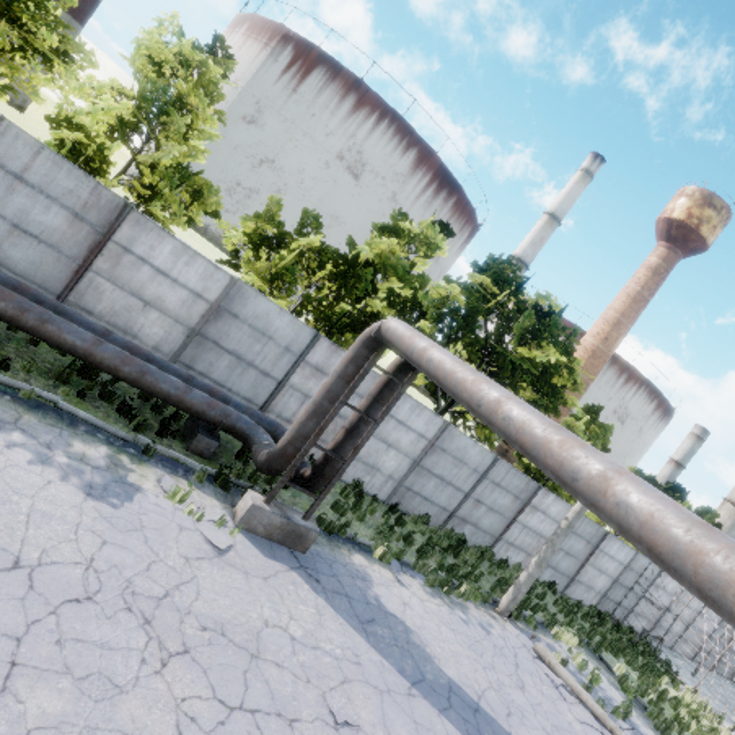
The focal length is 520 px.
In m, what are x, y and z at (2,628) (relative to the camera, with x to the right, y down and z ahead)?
(-3.86, 2.80, 6.12)

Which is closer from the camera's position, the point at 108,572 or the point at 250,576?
the point at 108,572

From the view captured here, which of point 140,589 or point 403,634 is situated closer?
point 140,589

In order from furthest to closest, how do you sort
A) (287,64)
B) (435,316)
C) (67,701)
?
(287,64), (435,316), (67,701)

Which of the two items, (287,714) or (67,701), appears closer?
(67,701)

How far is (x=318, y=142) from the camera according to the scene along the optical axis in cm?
7392

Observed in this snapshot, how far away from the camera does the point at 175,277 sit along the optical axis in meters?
14.1

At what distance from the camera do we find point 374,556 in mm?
13981

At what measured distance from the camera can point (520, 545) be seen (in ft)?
72.1

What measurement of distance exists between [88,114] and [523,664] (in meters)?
18.9

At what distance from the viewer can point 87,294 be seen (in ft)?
45.1

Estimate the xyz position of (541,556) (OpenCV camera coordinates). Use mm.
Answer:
(5598, 5995, 16061)

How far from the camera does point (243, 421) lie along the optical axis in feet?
42.7

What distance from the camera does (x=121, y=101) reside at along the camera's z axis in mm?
14272

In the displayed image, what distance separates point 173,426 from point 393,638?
23.7ft

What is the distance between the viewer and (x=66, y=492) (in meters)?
8.76

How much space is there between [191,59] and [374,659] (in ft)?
53.5

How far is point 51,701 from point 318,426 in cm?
647

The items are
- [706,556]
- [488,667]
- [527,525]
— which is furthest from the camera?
[527,525]

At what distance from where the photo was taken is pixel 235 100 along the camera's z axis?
250ft

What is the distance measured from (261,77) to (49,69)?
65606mm

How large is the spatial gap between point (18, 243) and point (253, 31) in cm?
8046

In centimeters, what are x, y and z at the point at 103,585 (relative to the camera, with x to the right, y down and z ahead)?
(-349, 293, 751)
